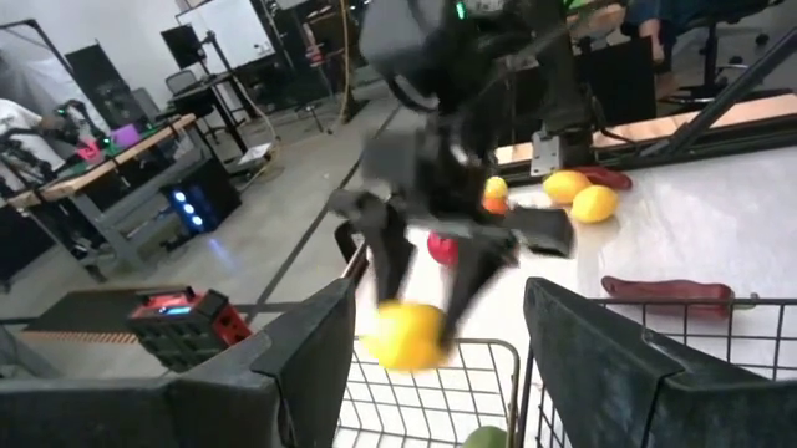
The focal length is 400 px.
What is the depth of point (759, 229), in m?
0.499
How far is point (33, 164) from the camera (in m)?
2.899
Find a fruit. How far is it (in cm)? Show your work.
Location: (593, 209)
Opposite edges: (594, 186), (594, 222)
Apparent size = 222 - 186 = 36 px
True size ≈ 5.4 cm
Distance = focal length * true size / apparent size = 400 * 5.4 / 36 = 60.0 cm
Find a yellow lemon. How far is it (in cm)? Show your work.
Location: (402, 346)
Opposite edges: (370, 337), (438, 337)
Apparent size = 438 - 370 = 68 px
True size ≈ 4.6 cm
Distance = focal length * true size / apparent size = 400 * 4.6 / 68 = 27.1 cm
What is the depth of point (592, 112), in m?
0.643
